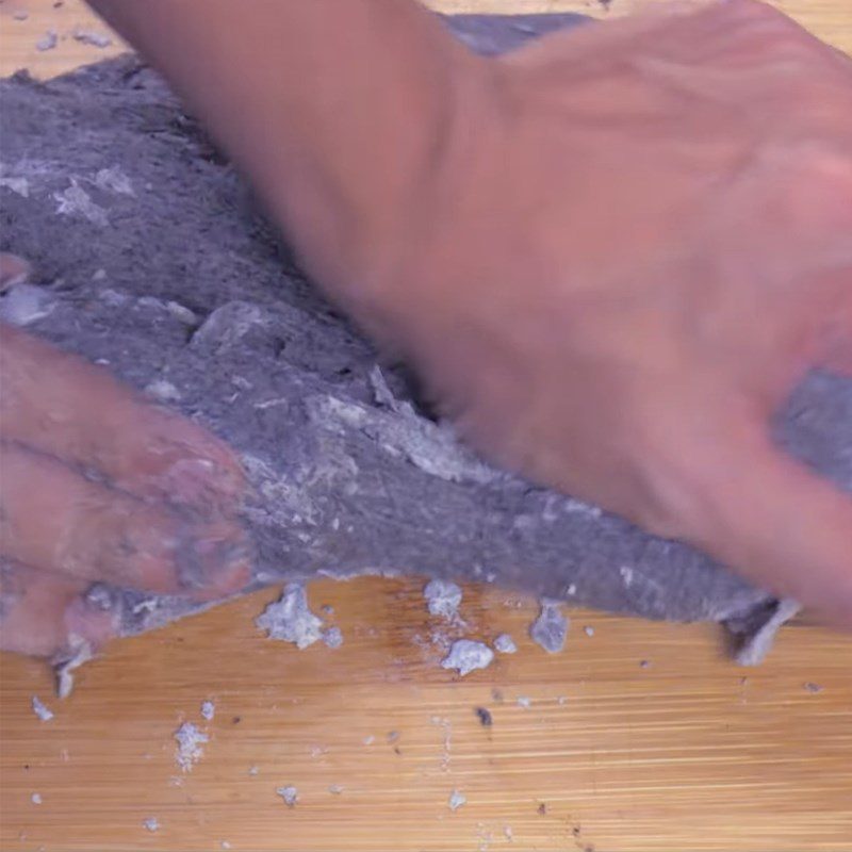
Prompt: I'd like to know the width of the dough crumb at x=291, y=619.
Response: 12 mm

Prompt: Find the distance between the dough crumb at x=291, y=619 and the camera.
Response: 380 mm

